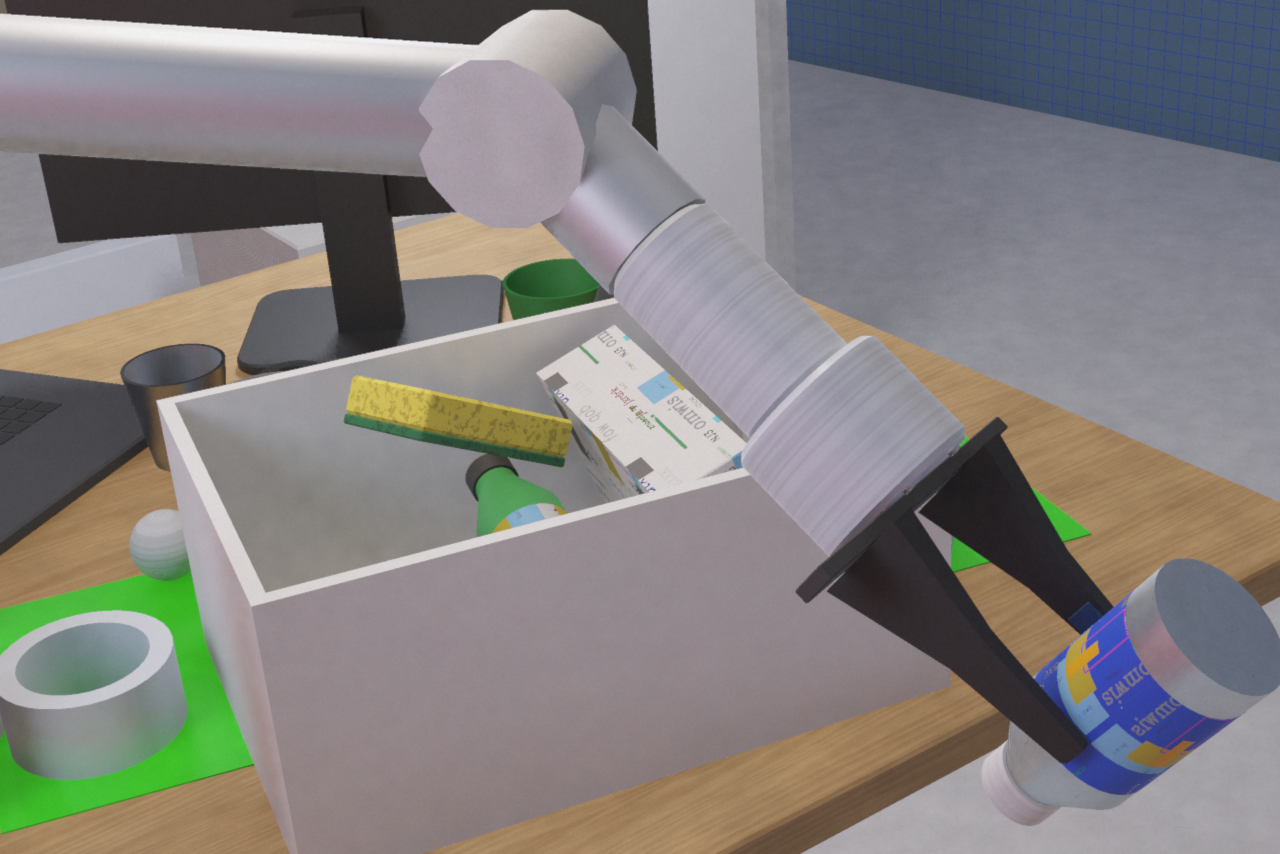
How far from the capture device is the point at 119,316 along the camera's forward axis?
168.2 cm

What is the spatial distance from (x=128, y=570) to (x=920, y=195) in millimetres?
3456

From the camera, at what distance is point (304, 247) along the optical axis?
9.006ft

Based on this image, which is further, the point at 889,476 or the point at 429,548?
the point at 429,548

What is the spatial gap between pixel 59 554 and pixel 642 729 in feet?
1.653

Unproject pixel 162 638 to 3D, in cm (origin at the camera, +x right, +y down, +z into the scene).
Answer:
(-27.8, 12.3, 108.9)

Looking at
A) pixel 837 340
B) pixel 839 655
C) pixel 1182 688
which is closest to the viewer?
pixel 1182 688

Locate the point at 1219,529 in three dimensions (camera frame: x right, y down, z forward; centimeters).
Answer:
(37.6, 6.7, 121.3)

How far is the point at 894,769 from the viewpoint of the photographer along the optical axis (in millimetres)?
1016

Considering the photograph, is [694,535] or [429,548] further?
[429,548]

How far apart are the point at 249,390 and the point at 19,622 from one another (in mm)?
249

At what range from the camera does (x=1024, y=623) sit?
1.130 meters

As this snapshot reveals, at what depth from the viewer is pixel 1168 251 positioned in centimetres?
407.0

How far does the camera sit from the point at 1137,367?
11.668ft

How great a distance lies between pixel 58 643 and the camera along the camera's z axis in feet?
3.630

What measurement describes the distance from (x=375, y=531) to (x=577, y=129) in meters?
0.565

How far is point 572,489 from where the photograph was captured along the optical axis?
1.221m
